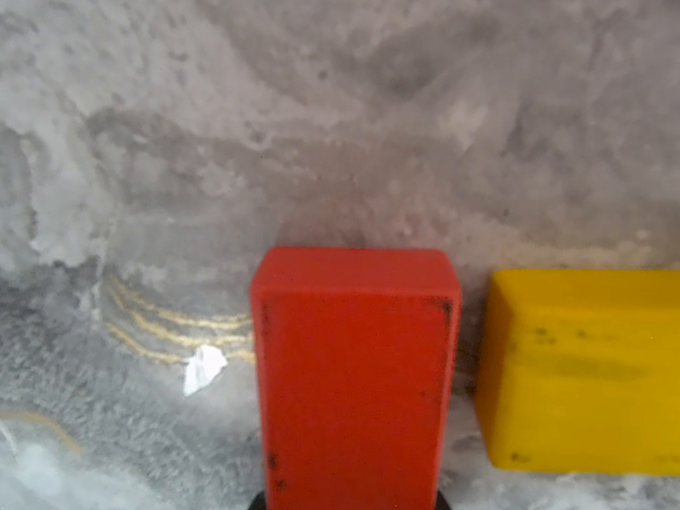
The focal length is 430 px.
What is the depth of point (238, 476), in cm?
9.3
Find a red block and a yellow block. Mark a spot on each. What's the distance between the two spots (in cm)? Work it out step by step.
Red block: at (373, 479), depth ~ 6.8 cm
Yellow block: at (671, 372), depth ~ 6.0 cm
Offset across the image ~ 4.5 cm
Depth offset = 6.8 - 6.0 = 0.8 cm
Total distance = sqrt(offset across the image**2 + depth offset**2) = sqrt(4.5**2 + 0.8**2) = 4.6 cm
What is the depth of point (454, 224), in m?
0.068
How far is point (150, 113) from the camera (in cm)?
6.4
